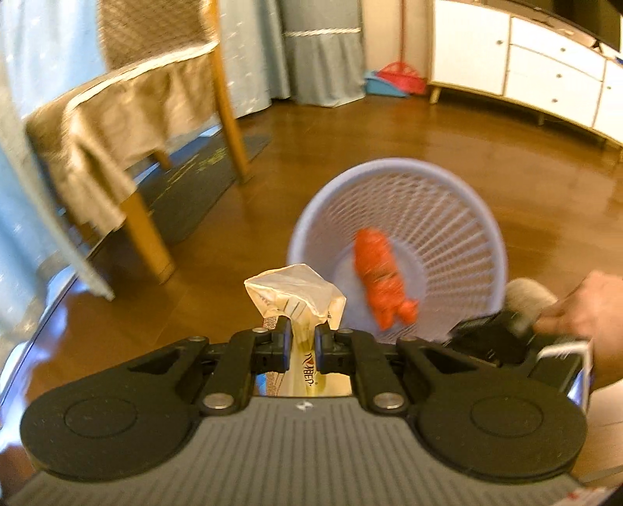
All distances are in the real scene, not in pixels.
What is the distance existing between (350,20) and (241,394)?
1.473m

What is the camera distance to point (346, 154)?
0.887 meters

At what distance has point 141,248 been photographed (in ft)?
1.635

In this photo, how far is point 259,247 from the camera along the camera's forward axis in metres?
0.624

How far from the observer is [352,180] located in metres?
0.313

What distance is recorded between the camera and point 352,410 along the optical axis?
0.057 m

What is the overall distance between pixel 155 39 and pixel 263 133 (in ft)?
1.933

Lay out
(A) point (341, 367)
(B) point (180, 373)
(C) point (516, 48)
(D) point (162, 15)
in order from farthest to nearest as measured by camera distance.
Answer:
(C) point (516, 48), (D) point (162, 15), (A) point (341, 367), (B) point (180, 373)

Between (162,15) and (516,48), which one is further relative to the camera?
(516,48)

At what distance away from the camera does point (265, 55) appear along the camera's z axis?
1.152m

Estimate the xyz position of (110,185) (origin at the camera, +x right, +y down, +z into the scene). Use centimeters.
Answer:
(-27.5, -8.5, 33.8)

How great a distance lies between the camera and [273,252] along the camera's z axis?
610 mm

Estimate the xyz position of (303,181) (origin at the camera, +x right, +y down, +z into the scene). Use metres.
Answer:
(-0.004, -0.179, 0.793)

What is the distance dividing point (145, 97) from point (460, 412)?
0.526 meters

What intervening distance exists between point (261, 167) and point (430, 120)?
0.754 metres

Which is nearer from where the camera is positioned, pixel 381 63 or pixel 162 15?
pixel 162 15

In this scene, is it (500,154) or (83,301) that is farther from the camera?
(500,154)

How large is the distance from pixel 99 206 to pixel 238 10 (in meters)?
1.080

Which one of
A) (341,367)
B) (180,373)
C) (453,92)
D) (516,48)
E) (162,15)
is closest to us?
(180,373)

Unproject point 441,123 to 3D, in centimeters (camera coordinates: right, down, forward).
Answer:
(56.9, -51.2, 104.7)

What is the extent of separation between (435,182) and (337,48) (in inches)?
44.90

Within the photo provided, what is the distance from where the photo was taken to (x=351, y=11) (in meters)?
1.007

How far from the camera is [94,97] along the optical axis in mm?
290
